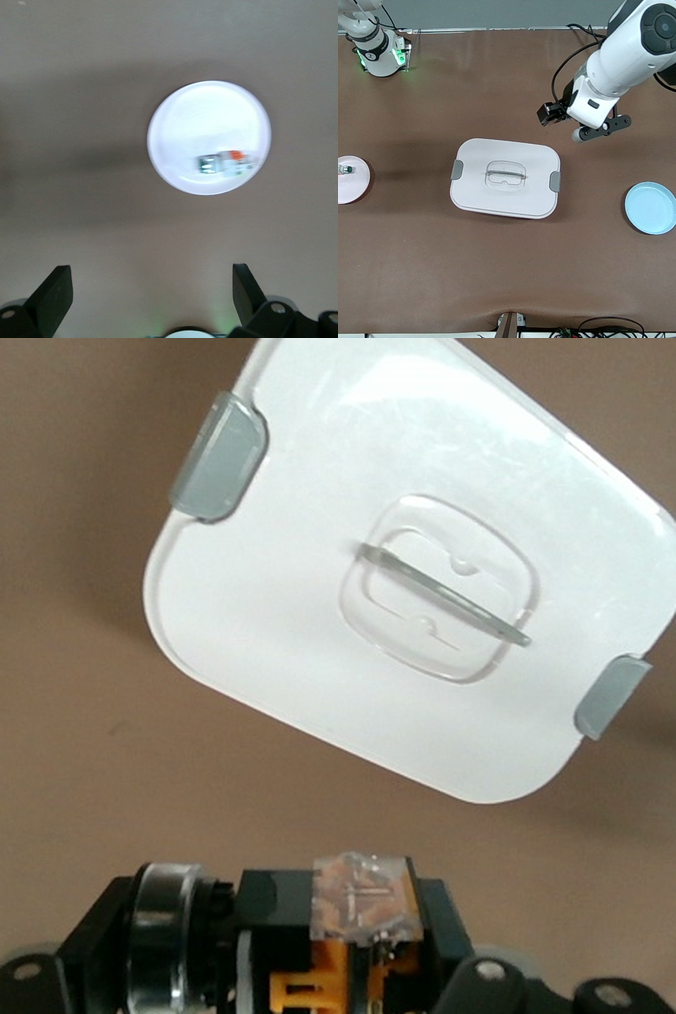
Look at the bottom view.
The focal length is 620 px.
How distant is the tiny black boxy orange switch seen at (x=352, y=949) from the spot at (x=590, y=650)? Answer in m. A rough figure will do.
0.36

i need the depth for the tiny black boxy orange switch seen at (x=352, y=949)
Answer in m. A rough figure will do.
0.12

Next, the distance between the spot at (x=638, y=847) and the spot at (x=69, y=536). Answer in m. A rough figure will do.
0.69

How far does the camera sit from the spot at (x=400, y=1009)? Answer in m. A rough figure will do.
0.12

